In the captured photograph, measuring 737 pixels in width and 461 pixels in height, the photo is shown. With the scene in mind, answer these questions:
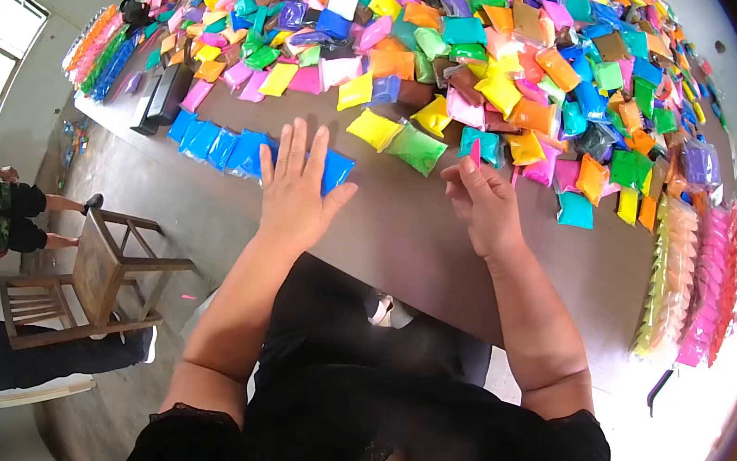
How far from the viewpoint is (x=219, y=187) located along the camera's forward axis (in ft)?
3.384

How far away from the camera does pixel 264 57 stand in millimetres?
392

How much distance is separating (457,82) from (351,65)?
0.537ft

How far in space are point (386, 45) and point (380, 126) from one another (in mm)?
141

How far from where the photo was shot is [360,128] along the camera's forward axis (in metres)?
0.372

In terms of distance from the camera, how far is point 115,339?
0.991 meters

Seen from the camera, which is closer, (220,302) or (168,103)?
(220,302)

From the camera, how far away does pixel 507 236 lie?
10.93 inches

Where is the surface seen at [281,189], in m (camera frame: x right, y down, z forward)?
(-0.106, -0.051, 0.334)

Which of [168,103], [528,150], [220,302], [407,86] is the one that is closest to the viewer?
[220,302]

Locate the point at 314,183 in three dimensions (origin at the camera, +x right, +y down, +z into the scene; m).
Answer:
(-0.064, -0.056, 0.333)

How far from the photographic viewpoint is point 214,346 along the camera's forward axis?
0.880 ft

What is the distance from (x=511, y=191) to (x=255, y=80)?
427mm

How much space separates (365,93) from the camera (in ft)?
1.177

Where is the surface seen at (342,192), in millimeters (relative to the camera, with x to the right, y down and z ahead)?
(-30, -44, 332)

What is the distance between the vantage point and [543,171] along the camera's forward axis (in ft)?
1.094

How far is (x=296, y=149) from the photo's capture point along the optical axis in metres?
0.338

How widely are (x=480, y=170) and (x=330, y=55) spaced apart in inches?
11.27

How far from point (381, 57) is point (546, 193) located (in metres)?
0.308

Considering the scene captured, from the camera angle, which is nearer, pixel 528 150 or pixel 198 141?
pixel 528 150

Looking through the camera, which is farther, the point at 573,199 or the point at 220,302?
the point at 573,199

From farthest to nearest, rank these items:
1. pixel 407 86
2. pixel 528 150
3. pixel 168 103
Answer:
1. pixel 168 103
2. pixel 407 86
3. pixel 528 150

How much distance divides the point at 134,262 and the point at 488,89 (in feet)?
3.726
